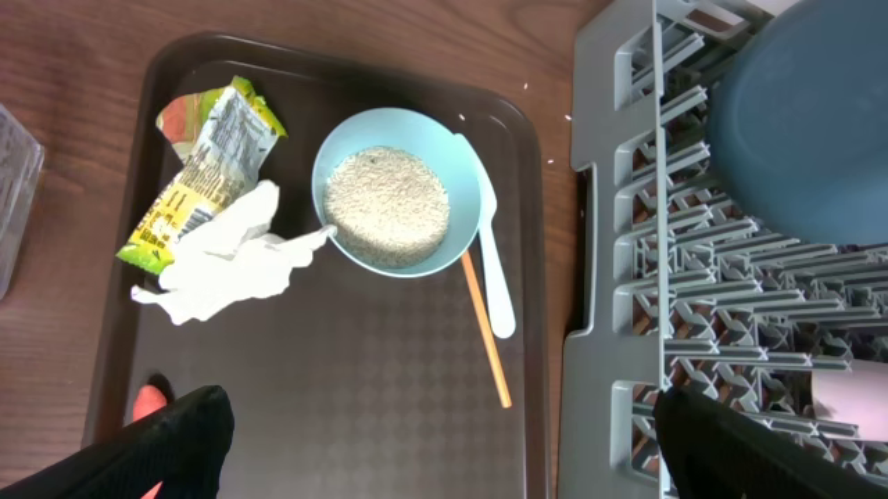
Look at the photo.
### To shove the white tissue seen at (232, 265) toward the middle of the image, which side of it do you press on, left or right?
left

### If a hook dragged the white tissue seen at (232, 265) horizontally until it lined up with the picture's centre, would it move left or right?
right

